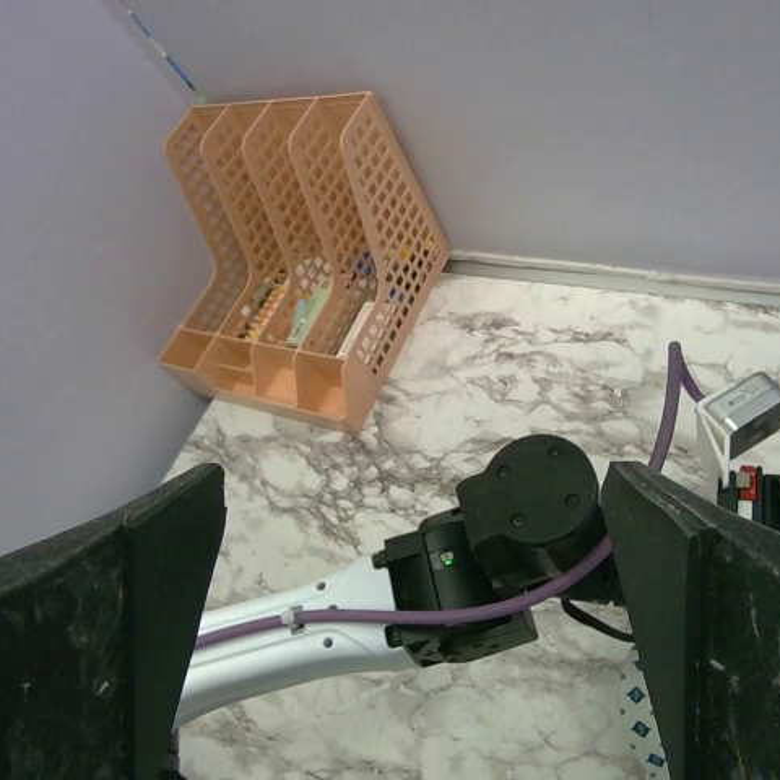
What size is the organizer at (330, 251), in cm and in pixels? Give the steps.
Actual size: about 40.7 cm
Edges: (302, 420), (310, 98)
Apparent size = sqrt((310 - 302)^2 + (420 - 98)^2) = 322 px
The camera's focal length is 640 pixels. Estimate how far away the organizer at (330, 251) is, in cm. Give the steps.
Depth = focal length * actual size / apparent size = 640 * 40.7 / 322 = 80.9 cm
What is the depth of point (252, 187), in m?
0.919
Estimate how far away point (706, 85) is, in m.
0.572
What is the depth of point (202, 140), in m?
0.834
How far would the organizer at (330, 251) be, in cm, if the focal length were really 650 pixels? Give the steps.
Depth = focal length * actual size / apparent size = 650 * 40.7 / 322 = 82.2 cm
